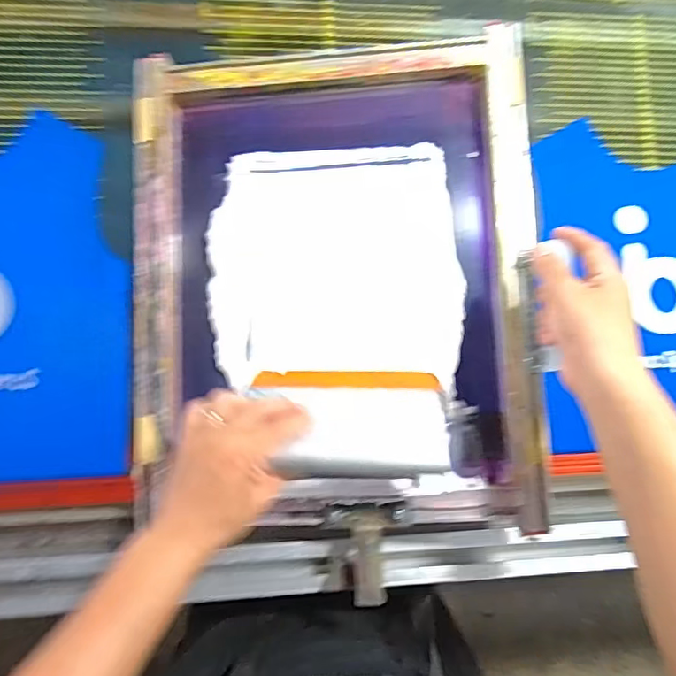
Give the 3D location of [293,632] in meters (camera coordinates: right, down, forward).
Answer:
(-0.046, 0.300, 0.525)

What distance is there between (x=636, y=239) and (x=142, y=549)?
620mm

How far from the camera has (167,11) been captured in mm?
597

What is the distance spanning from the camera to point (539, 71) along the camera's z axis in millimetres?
632

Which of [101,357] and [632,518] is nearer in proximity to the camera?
[632,518]

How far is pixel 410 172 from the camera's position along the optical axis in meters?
0.542

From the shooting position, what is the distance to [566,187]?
24.39 inches

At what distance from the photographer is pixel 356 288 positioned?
54.9cm

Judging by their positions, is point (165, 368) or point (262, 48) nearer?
point (165, 368)

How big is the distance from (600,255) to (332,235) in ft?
0.848

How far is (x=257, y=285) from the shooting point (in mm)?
545

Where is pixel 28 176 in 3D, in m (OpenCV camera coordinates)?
(-0.331, -0.173, 0.552)

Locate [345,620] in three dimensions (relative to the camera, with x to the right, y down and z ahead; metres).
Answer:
(0.008, 0.296, 0.539)

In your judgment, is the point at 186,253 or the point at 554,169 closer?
the point at 186,253

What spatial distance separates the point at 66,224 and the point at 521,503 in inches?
21.30

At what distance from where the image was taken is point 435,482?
1.582ft

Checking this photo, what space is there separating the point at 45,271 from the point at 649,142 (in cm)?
72.1

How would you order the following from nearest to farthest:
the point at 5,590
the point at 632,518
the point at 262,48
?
the point at 632,518 < the point at 5,590 < the point at 262,48

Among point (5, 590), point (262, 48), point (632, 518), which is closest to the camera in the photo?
point (632, 518)

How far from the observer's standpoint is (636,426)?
1.162 feet

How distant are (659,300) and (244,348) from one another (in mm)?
486

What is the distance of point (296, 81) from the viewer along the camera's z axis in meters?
0.545

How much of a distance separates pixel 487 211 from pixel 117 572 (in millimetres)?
458
